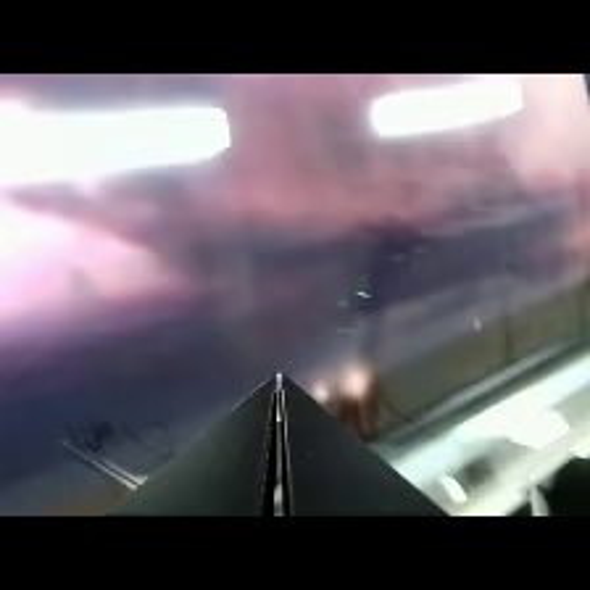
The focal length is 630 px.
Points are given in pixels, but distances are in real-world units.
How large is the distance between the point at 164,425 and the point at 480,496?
1.260 ft

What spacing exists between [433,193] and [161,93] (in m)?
0.288

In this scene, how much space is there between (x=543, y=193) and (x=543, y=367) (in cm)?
20.4

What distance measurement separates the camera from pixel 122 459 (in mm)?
456

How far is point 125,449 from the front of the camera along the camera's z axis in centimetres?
45.7

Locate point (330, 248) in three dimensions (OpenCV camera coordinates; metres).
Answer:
(0.048, -0.049, 0.548)

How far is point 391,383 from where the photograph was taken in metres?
0.610

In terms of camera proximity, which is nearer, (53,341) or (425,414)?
(53,341)

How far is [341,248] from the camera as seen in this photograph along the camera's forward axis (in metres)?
0.554

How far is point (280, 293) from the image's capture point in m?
0.521

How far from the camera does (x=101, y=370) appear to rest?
44.2 centimetres

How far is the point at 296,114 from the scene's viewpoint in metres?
0.520

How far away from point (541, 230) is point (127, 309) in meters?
0.497

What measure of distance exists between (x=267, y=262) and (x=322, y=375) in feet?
0.387

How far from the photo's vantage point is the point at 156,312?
461mm

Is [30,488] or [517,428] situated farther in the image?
[517,428]

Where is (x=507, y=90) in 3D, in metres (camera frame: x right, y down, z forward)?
(0.247, -0.229, 0.674)

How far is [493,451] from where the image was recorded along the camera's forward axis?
697 millimetres

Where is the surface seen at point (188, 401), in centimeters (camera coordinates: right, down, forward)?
(-6.6, 7.4, 48.3)

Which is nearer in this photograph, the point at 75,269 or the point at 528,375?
the point at 75,269

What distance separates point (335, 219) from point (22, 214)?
258 millimetres
